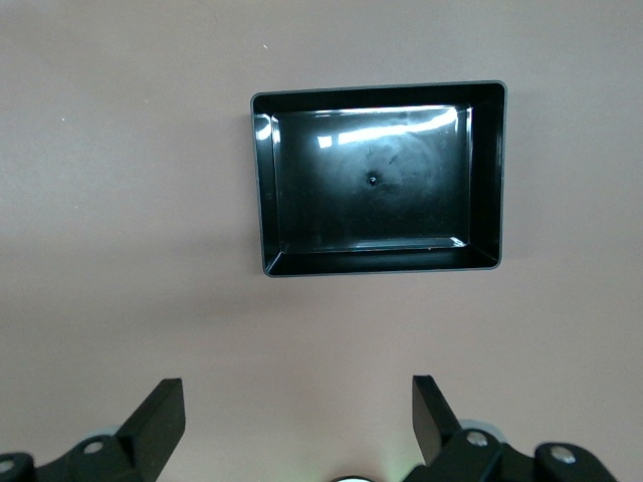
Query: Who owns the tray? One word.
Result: Unknown
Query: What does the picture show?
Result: The picture shows an empty black rectangular tray on a light, plain surface, with a robot gripper's dark fingers at the bottom.
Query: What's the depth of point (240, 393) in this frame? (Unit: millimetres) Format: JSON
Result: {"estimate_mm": 677}
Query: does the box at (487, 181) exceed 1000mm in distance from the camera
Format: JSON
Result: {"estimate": false}
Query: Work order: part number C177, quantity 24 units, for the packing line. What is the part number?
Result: The part number is C177.
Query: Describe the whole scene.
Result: An empty, shiny black rectangular tray rests on a plain pale surface, with light reflecting off its inside. Two dark gripper fingers reach in from the bottom edge of the view.
